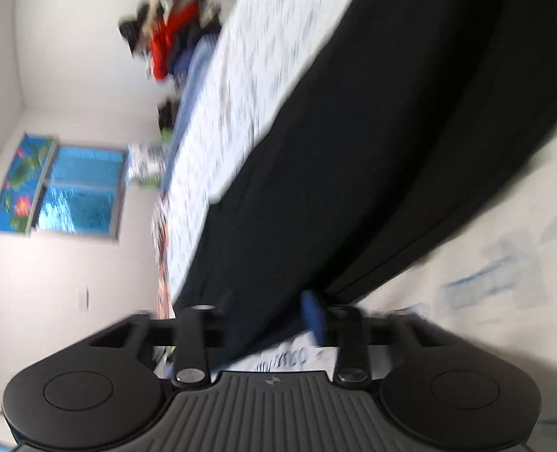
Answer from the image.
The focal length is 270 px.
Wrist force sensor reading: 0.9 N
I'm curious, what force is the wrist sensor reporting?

The wrist sensor is reporting 0.9 N.

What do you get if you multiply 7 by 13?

Multiplying 7 by 13 gives 91.

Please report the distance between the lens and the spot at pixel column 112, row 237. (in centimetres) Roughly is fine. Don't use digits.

Two hundred thirty-seven centimetres.

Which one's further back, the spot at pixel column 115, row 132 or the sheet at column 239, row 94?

The spot at pixel column 115, row 132.

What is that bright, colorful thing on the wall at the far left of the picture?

A colorful picture

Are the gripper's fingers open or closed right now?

Slightly open

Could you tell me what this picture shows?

A black gripper is held over a bed with a pale patterned sheet and a dark piece of fabric lying across it, with a window and other items in the tilted room behind.

